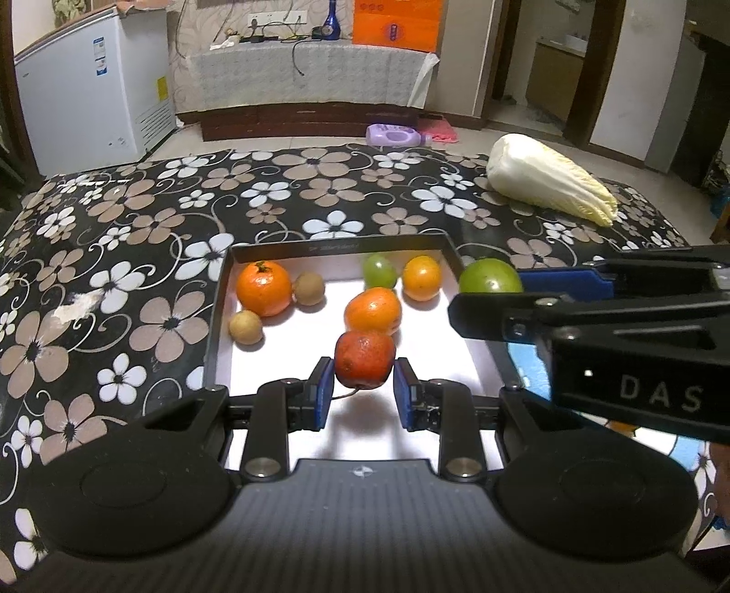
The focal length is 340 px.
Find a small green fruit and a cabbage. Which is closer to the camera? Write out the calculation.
Small green fruit: at (379, 270), depth ≈ 25.9 cm
Cabbage: at (548, 185), depth ≈ 37.1 cm
Compare the depths: 25.9 < 37.1
Closer to the camera: small green fruit
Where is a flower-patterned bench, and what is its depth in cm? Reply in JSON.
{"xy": [137, 256], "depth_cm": 29.2}
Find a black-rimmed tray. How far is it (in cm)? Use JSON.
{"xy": [218, 319], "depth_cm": 20.5}
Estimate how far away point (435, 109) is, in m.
1.950
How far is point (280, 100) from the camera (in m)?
1.492
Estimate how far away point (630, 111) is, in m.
1.877
